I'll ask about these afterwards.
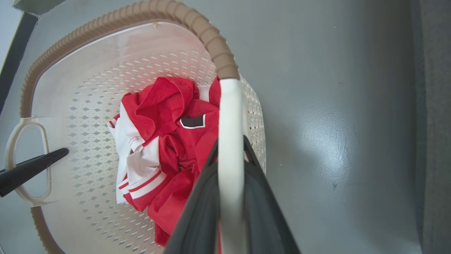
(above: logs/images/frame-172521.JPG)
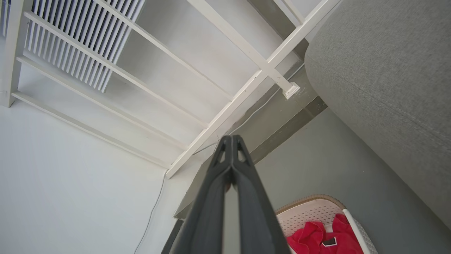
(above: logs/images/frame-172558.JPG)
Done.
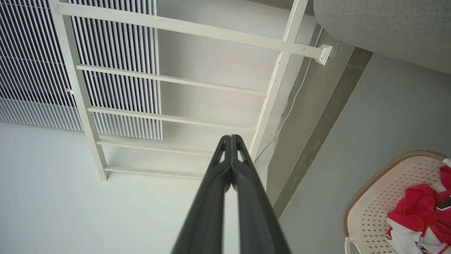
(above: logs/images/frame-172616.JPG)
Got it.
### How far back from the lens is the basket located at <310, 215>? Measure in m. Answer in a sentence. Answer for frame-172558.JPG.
From the lens, the basket located at <310, 215> is about 0.426 m away.

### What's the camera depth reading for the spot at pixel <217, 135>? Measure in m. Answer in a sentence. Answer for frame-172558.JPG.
The photo places the spot at pixel <217, 135> at a depth of 1.124 m.

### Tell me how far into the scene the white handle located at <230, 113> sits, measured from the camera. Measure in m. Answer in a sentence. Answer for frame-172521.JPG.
The depth of the white handle located at <230, 113> is 0.078 m.

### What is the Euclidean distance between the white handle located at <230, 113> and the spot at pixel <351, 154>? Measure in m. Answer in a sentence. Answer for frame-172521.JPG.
The segment joining the white handle located at <230, 113> and the spot at pixel <351, 154> has a length of 0.198 m.

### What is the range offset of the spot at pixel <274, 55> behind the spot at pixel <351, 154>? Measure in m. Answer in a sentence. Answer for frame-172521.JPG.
How much farther the spot at pixel <274, 55> is than the spot at pixel <351, 154> from the camera: 0.032 m.

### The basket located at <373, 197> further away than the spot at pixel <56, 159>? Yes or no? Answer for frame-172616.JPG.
No

